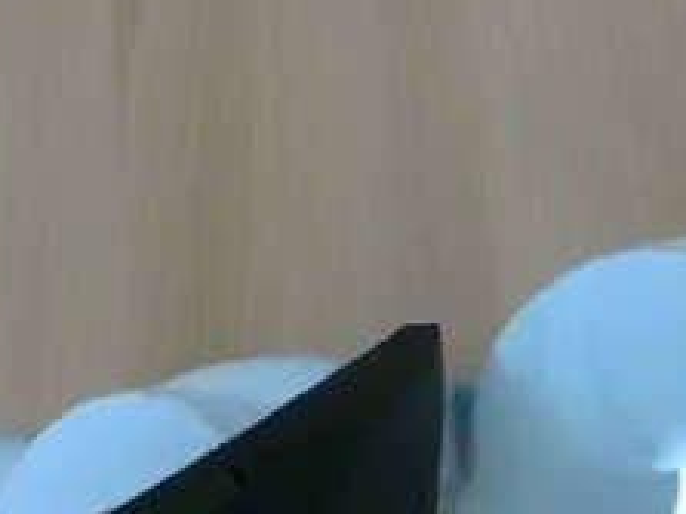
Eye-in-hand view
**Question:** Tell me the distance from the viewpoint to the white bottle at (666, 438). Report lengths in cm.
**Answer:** The camera is 9.4 cm from the white bottle at (666, 438).

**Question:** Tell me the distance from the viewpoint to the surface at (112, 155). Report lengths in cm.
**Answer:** The camera is 24.1 cm from the surface at (112, 155).

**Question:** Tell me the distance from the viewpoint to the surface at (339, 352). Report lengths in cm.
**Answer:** The camera is 20.6 cm from the surface at (339, 352).

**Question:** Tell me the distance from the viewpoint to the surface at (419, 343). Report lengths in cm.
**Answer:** The camera is 10.0 cm from the surface at (419, 343).

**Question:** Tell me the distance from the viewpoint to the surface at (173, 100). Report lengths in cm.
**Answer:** The camera is 23.7 cm from the surface at (173, 100).

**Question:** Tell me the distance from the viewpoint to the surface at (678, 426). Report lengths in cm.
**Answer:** The camera is 9.4 cm from the surface at (678, 426).

